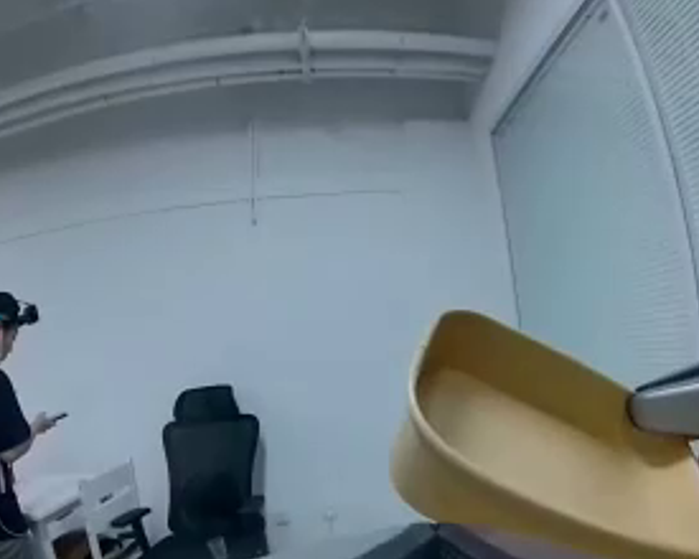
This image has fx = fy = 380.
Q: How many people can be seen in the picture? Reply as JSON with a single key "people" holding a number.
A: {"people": 1}
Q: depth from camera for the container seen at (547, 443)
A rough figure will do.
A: ~0.2 metres
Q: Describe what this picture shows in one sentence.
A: A gripper at the right edge holds a yellow tray-like container in a white-walled room, with a black office chair in the background and a person in dark clothes and headgear holding a small device at the left.
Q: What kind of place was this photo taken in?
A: A white-walled indoor room, like an office
